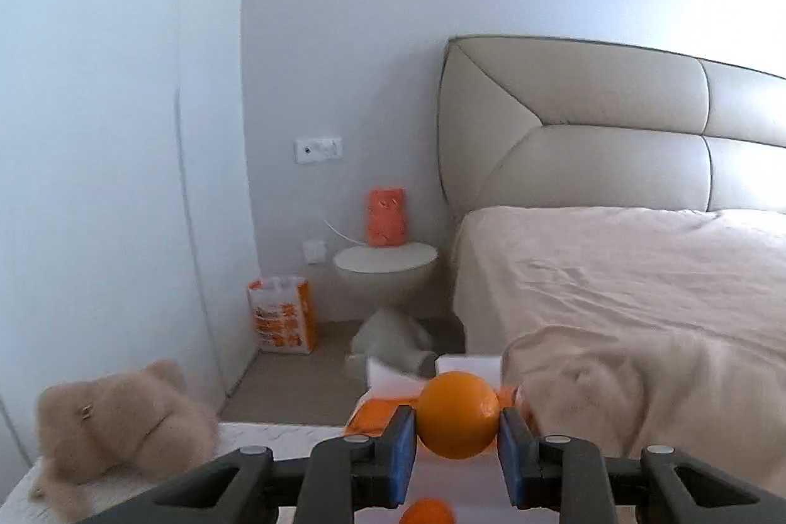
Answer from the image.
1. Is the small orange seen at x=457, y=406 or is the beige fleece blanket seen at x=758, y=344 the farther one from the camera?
the beige fleece blanket
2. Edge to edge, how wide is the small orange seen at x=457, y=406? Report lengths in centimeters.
2.2 cm
